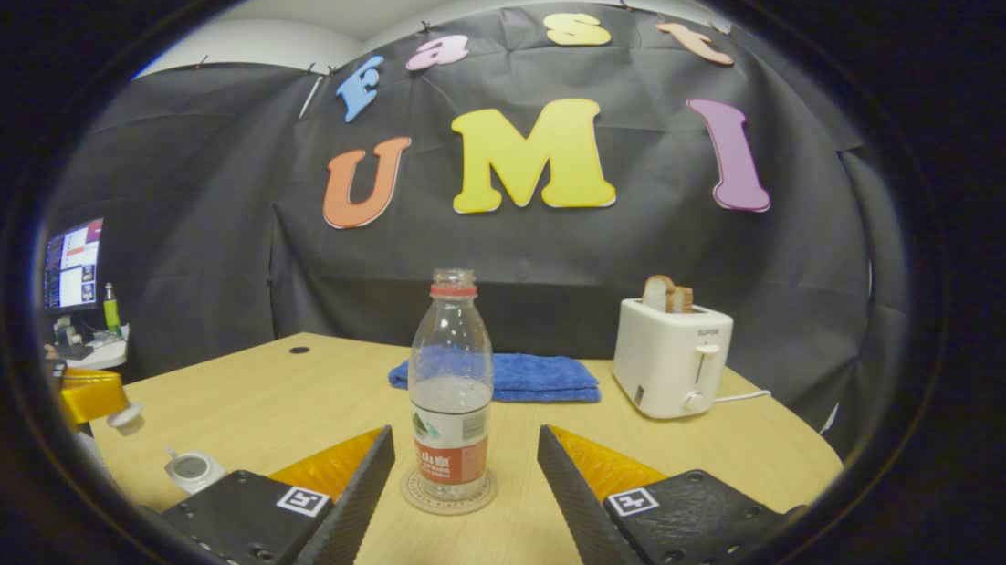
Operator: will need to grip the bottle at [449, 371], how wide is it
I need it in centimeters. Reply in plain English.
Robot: The span of the bottle at [449, 371] from edge to edge is 5.6 centimeters.
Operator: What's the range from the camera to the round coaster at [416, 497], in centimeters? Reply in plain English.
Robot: The round coaster at [416, 497] lies at roughly 20.7 centimeters from the camera.
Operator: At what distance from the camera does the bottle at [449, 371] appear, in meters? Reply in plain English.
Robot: Relative to the camera, the bottle at [449, 371] sits at a depth of 0.180 meters.
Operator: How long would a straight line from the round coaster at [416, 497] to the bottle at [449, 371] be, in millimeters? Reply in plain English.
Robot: Taking depth into account, the round coaster at [416, 497] and the bottle at [449, 371] are 157 millimeters apart.
